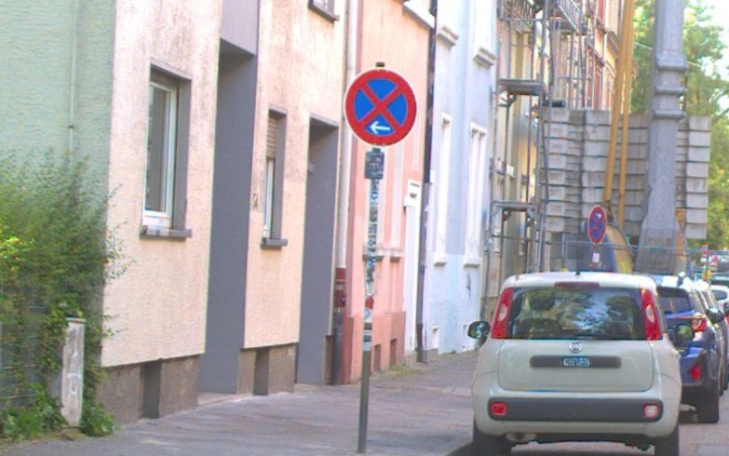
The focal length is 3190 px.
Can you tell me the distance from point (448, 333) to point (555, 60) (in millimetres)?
17900

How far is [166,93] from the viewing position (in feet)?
80.5

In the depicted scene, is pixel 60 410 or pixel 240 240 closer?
pixel 60 410

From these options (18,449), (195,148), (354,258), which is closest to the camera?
(18,449)

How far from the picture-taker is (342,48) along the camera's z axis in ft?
112

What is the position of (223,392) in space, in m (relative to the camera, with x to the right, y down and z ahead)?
(-1.23, 1.43, 28.00)

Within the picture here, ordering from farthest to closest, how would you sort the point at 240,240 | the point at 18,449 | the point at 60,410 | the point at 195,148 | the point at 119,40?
the point at 240,240 → the point at 195,148 → the point at 119,40 → the point at 60,410 → the point at 18,449

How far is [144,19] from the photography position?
2370 centimetres

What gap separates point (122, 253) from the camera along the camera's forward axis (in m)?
23.3

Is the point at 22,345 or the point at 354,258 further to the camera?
the point at 354,258

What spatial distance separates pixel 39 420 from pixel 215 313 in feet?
20.3

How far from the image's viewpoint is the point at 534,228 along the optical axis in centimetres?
6218

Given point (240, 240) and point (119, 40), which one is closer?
point (119, 40)

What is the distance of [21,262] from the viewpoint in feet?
66.1

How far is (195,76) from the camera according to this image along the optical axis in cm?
2623

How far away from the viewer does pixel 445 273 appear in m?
45.1

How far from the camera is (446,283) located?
4516 cm

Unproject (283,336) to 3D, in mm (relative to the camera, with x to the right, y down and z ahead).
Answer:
(-790, 1047, 31156)

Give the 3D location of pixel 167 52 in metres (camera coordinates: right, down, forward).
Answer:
(-1.51, -1.33, 24.49)

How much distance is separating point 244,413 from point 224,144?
228 cm

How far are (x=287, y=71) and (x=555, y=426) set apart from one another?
7.39m

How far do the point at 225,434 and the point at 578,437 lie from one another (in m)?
2.81

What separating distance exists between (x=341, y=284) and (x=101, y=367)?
14.0 m
